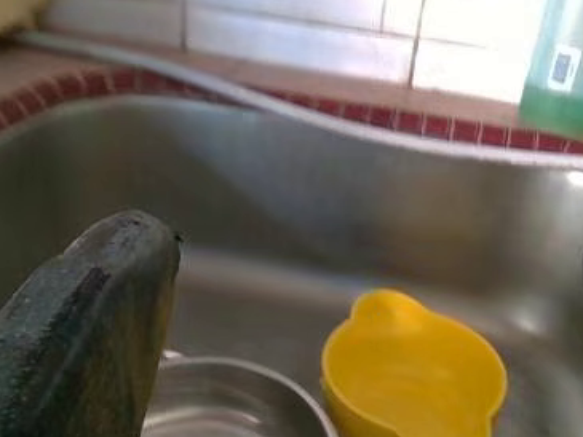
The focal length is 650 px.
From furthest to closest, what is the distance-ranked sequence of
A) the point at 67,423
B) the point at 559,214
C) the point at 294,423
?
the point at 559,214
the point at 294,423
the point at 67,423

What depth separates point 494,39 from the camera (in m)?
0.486

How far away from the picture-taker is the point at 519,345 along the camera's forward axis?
1.472 feet

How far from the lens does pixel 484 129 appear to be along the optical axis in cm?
44.6

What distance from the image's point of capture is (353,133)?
0.436m

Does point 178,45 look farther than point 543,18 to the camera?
Yes

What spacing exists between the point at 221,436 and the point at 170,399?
4.1 cm

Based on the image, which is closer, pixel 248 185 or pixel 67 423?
pixel 67 423

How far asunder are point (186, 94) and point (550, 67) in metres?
0.258

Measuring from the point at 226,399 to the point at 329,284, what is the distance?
5.20 inches

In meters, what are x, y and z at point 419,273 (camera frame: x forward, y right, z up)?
(0.478, 0.096, -0.042)

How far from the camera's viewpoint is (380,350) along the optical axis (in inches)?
16.53

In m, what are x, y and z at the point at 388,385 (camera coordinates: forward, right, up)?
(0.404, 0.061, -0.106)

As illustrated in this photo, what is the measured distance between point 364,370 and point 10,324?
35.6cm

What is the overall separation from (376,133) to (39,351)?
386 millimetres

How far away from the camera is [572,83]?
16.75 inches

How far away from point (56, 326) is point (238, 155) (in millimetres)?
408

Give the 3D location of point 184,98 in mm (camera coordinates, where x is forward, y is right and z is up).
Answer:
(468, -78, 88)

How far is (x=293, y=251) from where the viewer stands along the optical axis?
19.46 inches

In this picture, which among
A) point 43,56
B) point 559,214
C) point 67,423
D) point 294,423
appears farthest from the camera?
point 43,56

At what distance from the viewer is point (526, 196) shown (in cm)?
42.6

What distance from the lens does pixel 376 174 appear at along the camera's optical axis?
1.484 ft

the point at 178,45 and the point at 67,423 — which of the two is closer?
the point at 67,423
